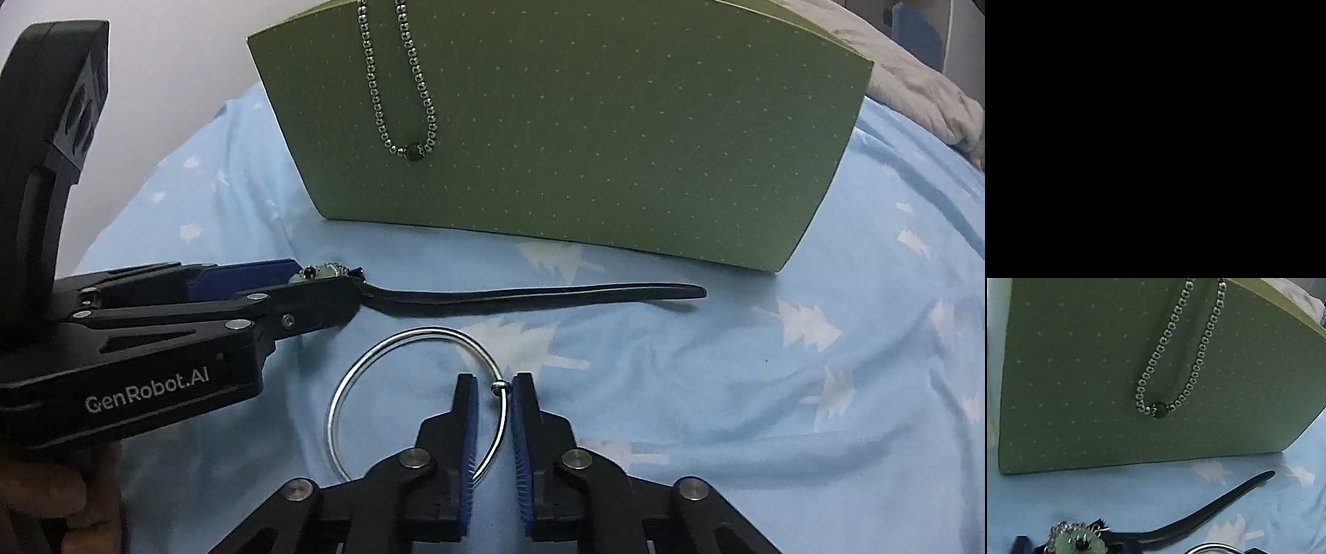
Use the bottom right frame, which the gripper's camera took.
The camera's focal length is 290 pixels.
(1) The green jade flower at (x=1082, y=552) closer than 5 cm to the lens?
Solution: Nope
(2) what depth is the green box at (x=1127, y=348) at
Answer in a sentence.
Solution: The distance from the camera to the green box at (x=1127, y=348) is 10 cm.
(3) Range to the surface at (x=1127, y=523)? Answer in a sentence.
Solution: Measured from the camera, the surface at (x=1127, y=523) is 13 cm away.
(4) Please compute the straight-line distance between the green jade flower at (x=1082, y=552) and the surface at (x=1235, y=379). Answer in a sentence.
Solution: Measured point to point, the green jade flower at (x=1082, y=552) and the surface at (x=1235, y=379) are 11 cm apart.
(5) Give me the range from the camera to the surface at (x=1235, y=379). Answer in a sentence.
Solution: The surface at (x=1235, y=379) has a depth from the camera of 14 cm.
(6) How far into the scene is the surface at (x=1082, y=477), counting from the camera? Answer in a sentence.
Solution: Looking through the camera, the surface at (x=1082, y=477) is about 14 cm away.
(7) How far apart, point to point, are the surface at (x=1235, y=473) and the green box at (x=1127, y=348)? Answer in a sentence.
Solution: Between the surface at (x=1235, y=473) and the green box at (x=1127, y=348), the distance is 13 cm.
